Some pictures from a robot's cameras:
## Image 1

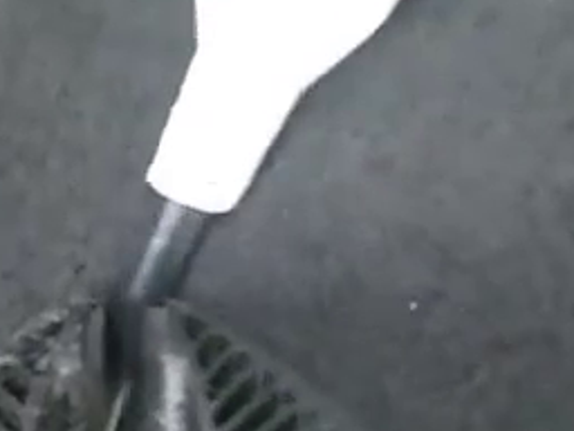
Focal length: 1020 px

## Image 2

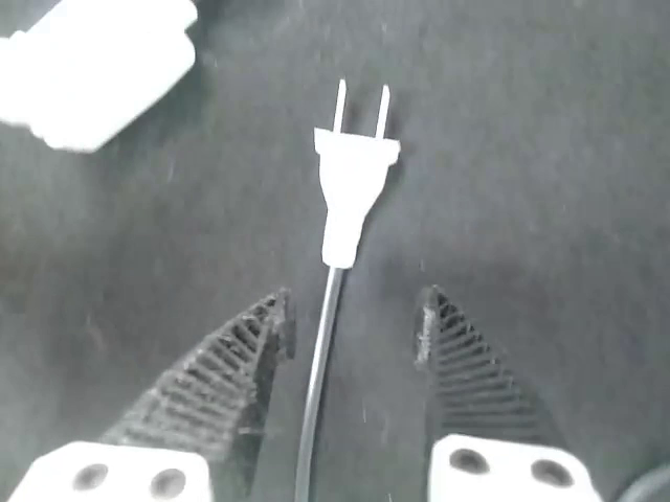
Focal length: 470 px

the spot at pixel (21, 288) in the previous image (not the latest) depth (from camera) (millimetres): 116
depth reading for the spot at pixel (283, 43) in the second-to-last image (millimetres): 103
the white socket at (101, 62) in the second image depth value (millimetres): 134
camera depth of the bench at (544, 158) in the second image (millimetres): 144
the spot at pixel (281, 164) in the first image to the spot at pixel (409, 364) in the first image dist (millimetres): 27
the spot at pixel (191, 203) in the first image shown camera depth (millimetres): 113
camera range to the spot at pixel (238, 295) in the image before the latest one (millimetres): 116
